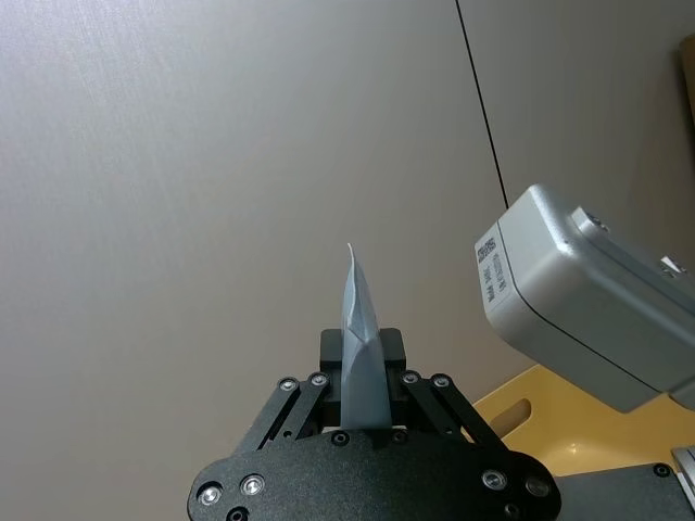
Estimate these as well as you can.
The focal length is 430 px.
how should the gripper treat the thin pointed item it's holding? keep a light, steady grip so it doesn't get crushed or creased.
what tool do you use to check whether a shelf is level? a spirit level
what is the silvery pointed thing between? the black gripper's jaws
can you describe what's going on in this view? a black gripper is holding a thin, silvery-grey pointed item in front of a plain greyish surface with a dark line across it. off to the right there's a rounded silver metal housing with a label on it, and part of a yellow plastic container shows below that.
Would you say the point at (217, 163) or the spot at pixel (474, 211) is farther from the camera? The spot at pixel (474, 211)
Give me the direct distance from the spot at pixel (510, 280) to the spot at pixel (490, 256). About 1.7 centimeters
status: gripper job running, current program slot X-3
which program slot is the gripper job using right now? slot X-3
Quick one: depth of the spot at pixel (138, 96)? About 37.1 centimeters
